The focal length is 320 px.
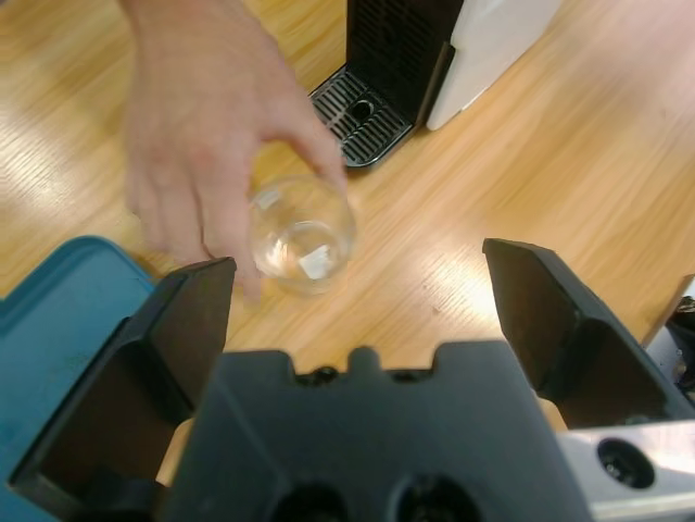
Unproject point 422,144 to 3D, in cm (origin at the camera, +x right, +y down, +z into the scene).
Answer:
(6.6, -13.2, 30.9)

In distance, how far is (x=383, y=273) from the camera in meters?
0.29

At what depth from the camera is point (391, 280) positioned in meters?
0.29

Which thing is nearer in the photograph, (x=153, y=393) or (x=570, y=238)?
(x=153, y=393)

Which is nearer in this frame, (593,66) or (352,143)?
(352,143)

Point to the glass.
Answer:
(302, 234)

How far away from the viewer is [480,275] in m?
0.29

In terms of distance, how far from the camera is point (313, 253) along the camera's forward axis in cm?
28.1

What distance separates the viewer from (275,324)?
10.75 inches

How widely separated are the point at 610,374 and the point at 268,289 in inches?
9.68

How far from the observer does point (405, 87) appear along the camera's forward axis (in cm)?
25.9

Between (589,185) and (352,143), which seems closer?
(352,143)

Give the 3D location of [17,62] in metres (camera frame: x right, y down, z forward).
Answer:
(-0.330, -0.215, 0.295)

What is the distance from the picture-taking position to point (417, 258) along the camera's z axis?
0.29 m

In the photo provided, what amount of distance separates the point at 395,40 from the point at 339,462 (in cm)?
27.1

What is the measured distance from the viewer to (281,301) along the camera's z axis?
0.28 m

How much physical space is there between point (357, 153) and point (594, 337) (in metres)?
0.24

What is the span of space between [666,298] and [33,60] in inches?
25.64
